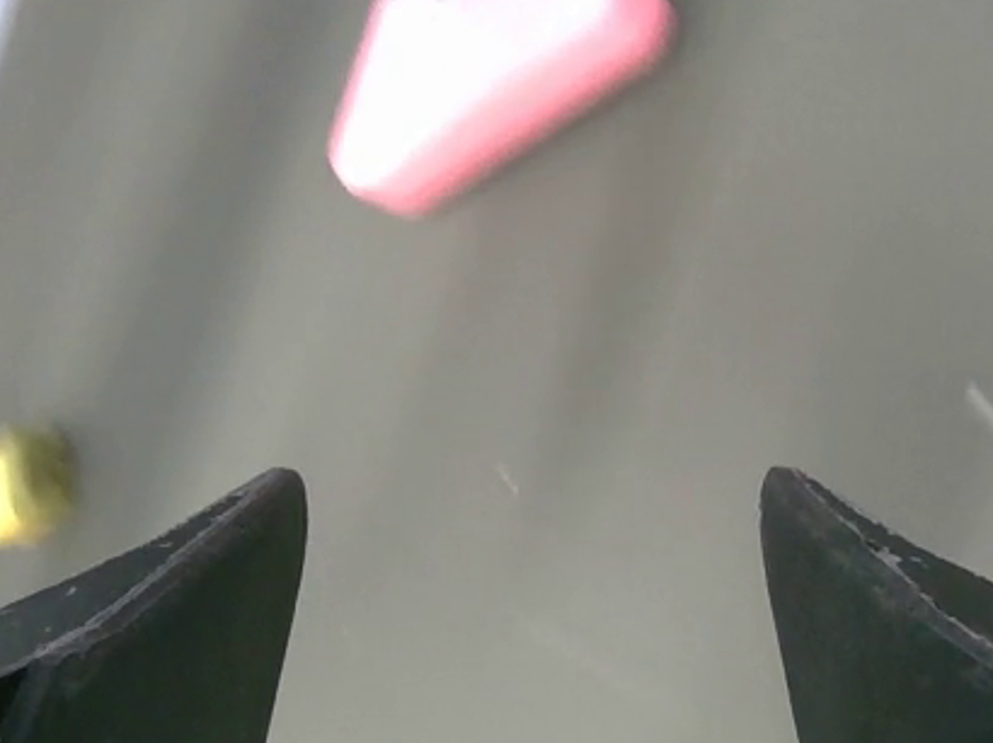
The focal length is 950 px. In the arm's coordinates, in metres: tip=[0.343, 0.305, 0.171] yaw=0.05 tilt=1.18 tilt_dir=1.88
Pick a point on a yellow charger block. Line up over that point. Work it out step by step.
Yellow charger block: at (20, 477)
Going straight down, the gripper lands at: (814, 530)
Offset right in the picture ~ -0.367 m
Offset up in the picture ~ 0.031 m
Picture right, in the arm's axes = (cos(yaw), sin(yaw)) = (cos(0.05), sin(0.05)) = (0.999, 0.050)
Picture up, in the arm's axes = (-sin(yaw), cos(yaw)) = (-0.050, 0.999)
Move = offset right * picture right + offset up * picture up = -0.367 * (0.999, 0.050) + 0.031 * (-0.050, 0.999) = (-0.368, 0.013) m
New position = tip + move = (0.343, 0.305) + (-0.368, 0.013) = (-0.025, 0.318) m
Distance to move = sqrt((-0.368)**2 + 0.013**2) = 0.368 m
Lined up before moving (within 0.02 m)? 0.368 >= 0.02, so no
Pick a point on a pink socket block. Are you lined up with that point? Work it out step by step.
Pink socket block: at (517, 10)
Going straight down, the gripper lands at: (814, 530)
Offset right in the picture ~ -0.070 m
Offset up in the picture ~ 0.163 m
Picture right, in the arm's axes = (cos(yaw), sin(yaw)) = (cos(0.05), sin(0.05)) = (0.999, 0.050)
Picture up, in the arm's axes = (-sin(yaw), cos(yaw)) = (-0.050, 0.999)
Move = offset right * picture right + offset up * picture up = -0.070 * (0.999, 0.050) + 0.163 * (-0.050, 0.999) = (-0.078, 0.159) m
New position = tip + move = (0.343, 0.305) + (-0.078, 0.159) = (0.265, 0.464) m
Distance to move = sqrt((-0.078)**2 + 0.159**2) = 0.177 m
Lined up (within 0.02 m)? 0.177 >= 0.02, so no
